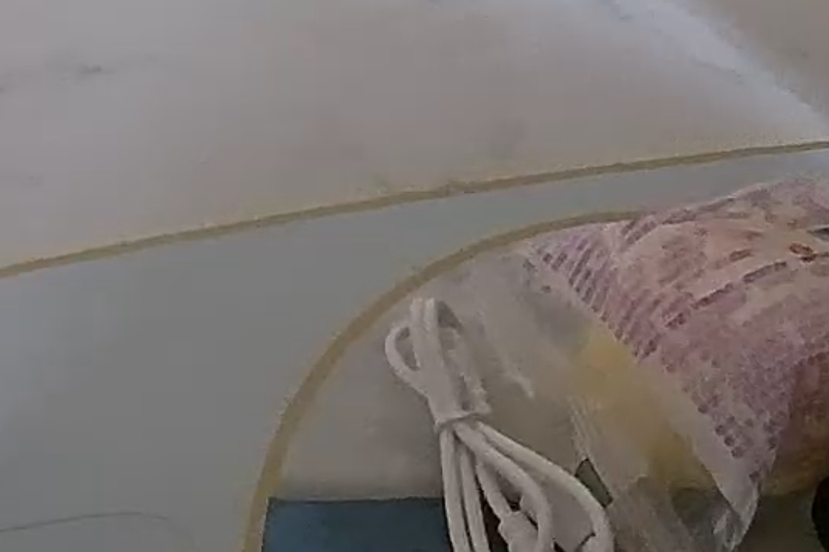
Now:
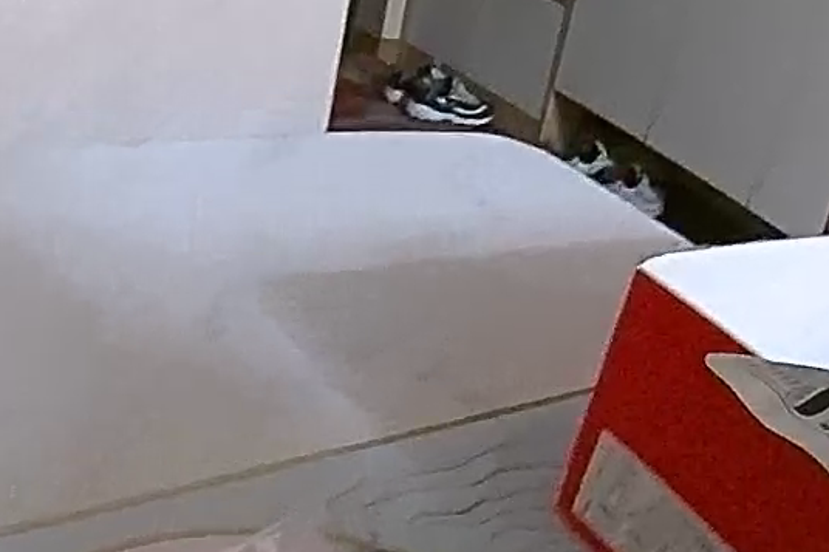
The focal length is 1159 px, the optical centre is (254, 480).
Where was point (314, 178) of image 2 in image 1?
out of view
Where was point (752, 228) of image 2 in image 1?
out of view
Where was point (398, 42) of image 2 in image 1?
out of view
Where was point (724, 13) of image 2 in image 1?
out of view
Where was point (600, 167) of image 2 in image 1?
out of view
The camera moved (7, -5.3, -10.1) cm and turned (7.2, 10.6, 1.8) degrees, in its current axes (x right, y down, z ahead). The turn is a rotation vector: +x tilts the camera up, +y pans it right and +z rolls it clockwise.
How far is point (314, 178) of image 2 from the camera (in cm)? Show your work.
Match in image 1: out of view, so can't triangulate
Depth ≈ 65.4 cm
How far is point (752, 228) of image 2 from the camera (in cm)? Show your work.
Match in image 1: out of view, so can't triangulate
Depth ≈ 238.6 cm
